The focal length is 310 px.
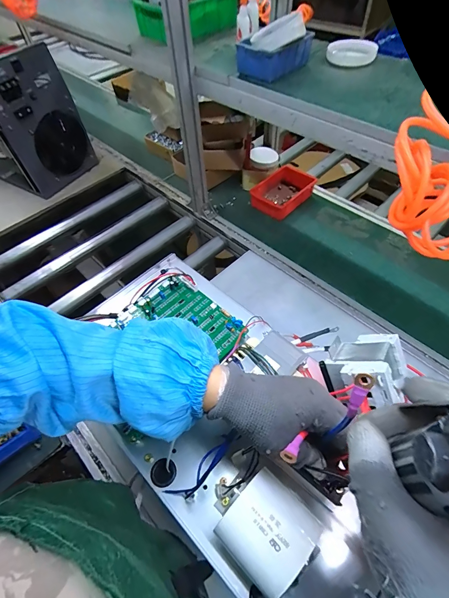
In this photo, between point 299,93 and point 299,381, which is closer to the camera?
point 299,381

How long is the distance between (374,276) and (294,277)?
21.4 cm

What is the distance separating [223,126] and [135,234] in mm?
436

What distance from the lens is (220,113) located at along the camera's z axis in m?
0.999

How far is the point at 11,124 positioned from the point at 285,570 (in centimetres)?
118.5

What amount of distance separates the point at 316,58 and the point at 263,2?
2.065 feet

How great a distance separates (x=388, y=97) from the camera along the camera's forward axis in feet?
1.842

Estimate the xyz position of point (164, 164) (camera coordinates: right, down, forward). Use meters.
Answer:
(-0.222, -0.499, 1.142)

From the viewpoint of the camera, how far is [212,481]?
0.367m

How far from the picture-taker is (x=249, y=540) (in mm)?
271

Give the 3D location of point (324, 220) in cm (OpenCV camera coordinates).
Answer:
(30.7, -24.3, 95.1)

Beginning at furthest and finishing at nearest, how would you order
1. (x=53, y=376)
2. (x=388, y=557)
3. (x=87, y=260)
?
(x=87, y=260) → (x=53, y=376) → (x=388, y=557)

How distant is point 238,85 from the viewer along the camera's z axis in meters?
0.657

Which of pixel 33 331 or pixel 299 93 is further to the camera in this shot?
pixel 299 93

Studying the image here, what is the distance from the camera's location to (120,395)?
0.839 ft

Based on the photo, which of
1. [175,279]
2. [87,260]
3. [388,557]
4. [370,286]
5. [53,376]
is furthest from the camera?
[87,260]

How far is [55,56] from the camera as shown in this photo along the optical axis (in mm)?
1673

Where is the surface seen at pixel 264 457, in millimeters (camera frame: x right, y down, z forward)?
(46, 185, 360)

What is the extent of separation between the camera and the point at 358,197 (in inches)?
51.58

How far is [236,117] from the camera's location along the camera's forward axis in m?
1.035

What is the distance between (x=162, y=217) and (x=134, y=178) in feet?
0.709

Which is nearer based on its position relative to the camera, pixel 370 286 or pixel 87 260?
pixel 370 286

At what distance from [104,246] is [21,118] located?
0.414 metres
